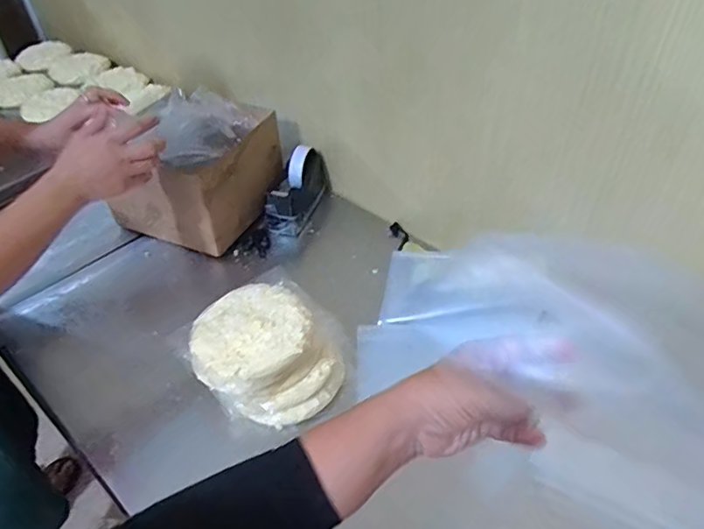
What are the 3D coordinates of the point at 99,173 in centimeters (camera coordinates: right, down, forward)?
(-30.0, -10.7, 62.7)

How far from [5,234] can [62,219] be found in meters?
0.07

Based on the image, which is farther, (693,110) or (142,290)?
(142,290)

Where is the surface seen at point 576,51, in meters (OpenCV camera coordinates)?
(0.249, -0.236, 0.586)

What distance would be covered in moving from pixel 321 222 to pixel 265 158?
0.526 feet

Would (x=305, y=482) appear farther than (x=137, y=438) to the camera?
No

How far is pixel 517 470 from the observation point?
621mm

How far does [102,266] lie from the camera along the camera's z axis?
91.1 centimetres

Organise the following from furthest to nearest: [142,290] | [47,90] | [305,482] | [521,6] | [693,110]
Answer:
[47,90] > [142,290] > [521,6] > [693,110] > [305,482]

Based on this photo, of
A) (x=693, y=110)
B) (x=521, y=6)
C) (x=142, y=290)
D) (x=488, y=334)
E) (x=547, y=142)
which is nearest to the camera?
(x=693, y=110)

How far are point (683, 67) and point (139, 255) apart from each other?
0.82 meters

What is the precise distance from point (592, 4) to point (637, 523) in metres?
0.56

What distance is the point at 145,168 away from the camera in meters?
0.68

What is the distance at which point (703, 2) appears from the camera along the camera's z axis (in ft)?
1.59

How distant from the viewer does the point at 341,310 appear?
2.656 ft

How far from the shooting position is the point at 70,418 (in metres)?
0.78

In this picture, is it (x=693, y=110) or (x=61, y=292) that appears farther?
(x=61, y=292)

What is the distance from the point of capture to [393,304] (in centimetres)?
80.1

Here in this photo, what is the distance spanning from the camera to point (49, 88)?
1280mm

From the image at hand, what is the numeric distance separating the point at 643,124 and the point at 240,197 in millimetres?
592

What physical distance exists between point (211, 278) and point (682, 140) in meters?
0.67

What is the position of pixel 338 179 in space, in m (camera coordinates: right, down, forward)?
(-0.025, -0.163, 1.014)

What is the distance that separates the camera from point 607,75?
1.887 feet
